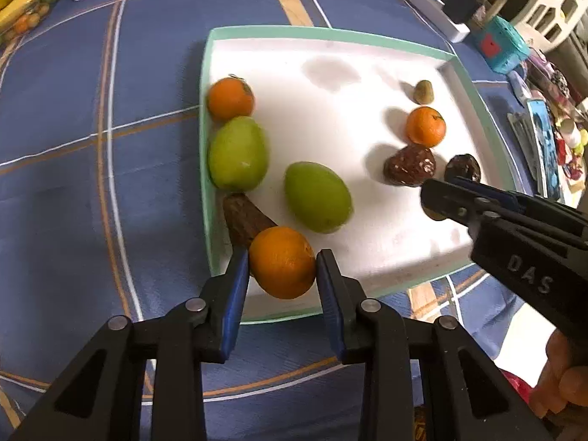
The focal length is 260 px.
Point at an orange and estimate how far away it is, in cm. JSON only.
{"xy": [280, 256], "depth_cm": 10.7}
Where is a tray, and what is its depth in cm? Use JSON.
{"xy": [335, 104], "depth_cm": 21.7}
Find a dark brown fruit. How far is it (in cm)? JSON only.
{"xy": [411, 165], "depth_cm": 17.9}
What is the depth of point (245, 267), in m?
0.10
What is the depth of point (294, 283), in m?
0.11
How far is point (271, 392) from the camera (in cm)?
13.4
